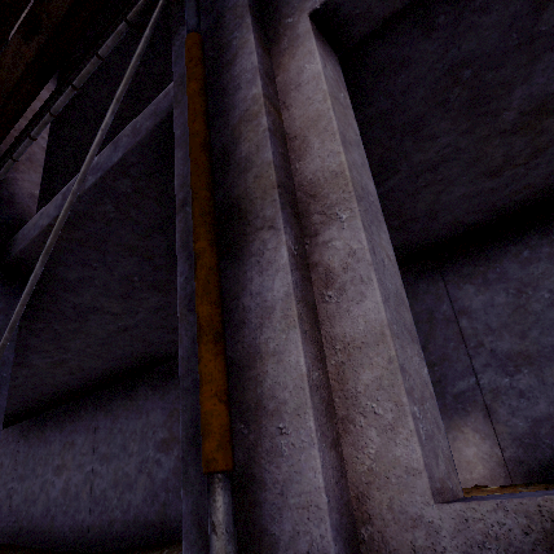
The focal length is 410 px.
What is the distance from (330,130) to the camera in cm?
181

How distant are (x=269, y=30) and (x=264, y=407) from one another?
2016mm

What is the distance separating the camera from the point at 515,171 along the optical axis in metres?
4.27

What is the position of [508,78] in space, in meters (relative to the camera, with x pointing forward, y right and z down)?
(3.28, 1.71, -1.47)

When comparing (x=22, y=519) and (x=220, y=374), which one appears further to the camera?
(x=22, y=519)

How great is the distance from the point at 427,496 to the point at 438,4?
2.83 meters

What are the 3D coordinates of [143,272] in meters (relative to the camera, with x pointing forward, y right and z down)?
(5.02, -1.66, -0.04)

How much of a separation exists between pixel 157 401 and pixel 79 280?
393 cm

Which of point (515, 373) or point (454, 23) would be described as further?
point (515, 373)

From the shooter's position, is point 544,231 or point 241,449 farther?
point 544,231

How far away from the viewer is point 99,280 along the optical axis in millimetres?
5044

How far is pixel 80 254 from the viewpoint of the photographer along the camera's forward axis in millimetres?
4513

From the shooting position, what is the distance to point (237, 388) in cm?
147

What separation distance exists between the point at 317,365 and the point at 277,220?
575 millimetres

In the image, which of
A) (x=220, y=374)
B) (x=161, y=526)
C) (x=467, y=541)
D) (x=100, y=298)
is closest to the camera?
(x=467, y=541)

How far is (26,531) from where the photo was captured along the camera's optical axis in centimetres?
951

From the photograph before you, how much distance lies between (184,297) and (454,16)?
8.26 ft

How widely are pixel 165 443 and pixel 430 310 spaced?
534cm

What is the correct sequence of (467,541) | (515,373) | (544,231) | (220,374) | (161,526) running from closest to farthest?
1. (467,541)
2. (220,374)
3. (515,373)
4. (544,231)
5. (161,526)

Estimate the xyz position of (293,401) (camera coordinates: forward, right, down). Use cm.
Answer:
(131, 5, 40)

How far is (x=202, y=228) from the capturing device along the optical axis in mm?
1553

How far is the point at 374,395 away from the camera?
1317 mm

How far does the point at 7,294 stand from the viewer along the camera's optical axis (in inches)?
178
